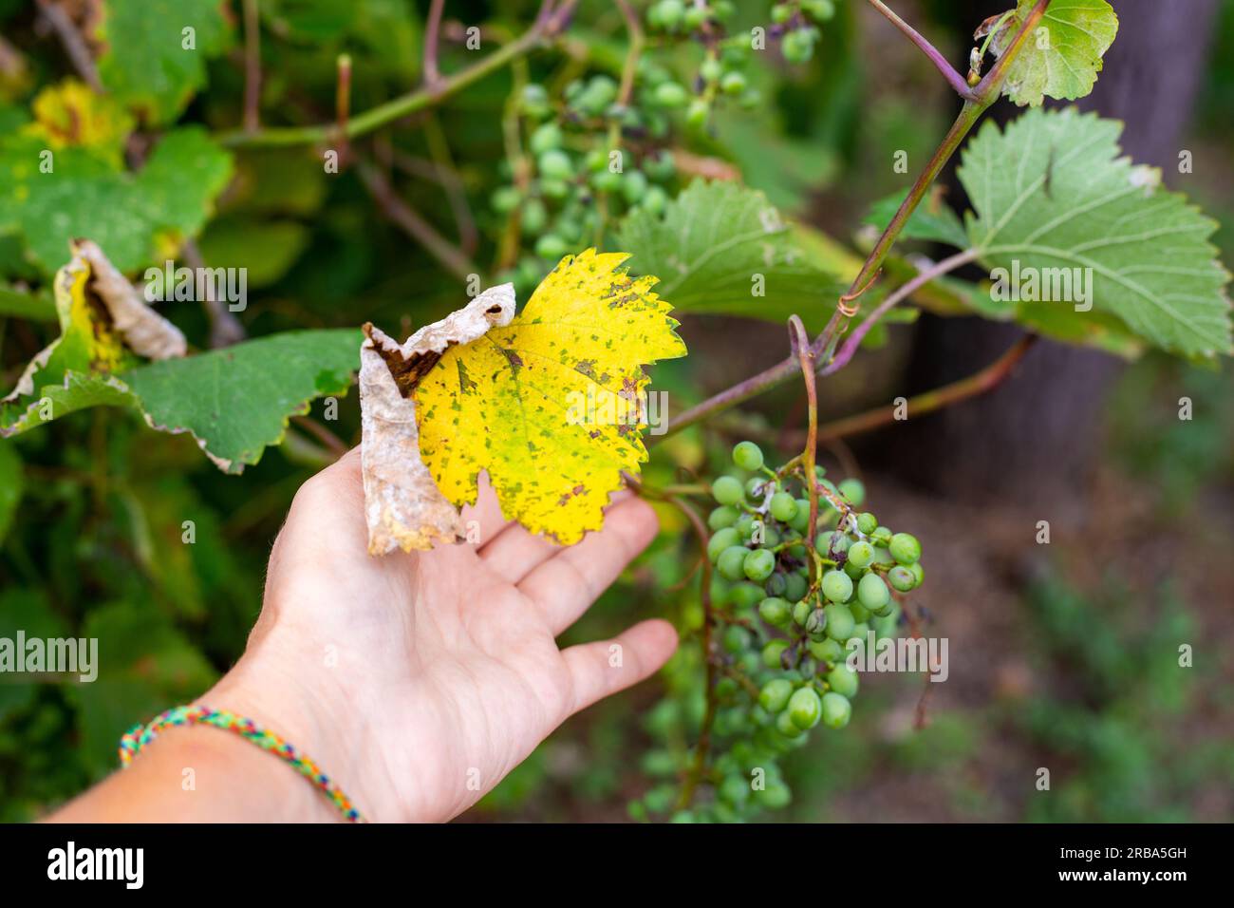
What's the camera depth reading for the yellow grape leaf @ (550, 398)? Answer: 42.0 cm
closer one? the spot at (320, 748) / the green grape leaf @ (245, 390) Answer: the spot at (320, 748)
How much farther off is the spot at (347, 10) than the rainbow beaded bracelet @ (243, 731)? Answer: 21.7 cm
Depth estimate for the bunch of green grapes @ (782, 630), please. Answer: 43.9 cm
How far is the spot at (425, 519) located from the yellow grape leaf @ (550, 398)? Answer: 4.8 cm
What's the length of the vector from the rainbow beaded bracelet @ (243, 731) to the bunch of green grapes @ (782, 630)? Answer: 15.1 cm
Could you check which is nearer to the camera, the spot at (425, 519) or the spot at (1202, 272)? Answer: the spot at (425, 519)
